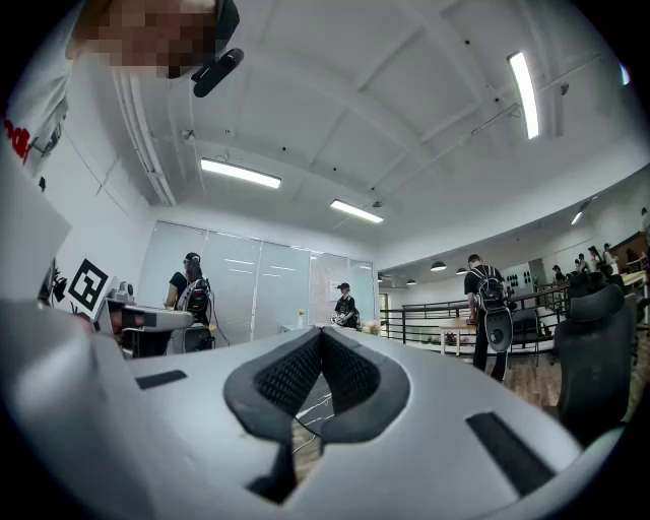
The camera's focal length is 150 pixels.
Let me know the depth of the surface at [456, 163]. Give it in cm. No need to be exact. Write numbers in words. two hundred twenty-seven centimetres
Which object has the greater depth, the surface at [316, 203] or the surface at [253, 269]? the surface at [316, 203]
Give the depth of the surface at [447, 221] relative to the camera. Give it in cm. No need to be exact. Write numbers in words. two hundred seventy-eight centimetres
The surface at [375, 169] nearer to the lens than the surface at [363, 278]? yes
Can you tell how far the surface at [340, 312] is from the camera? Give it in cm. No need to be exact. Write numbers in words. two hundred eighty-five centimetres
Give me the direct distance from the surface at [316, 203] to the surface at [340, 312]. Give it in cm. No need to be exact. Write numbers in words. two hundred fifty-four centimetres
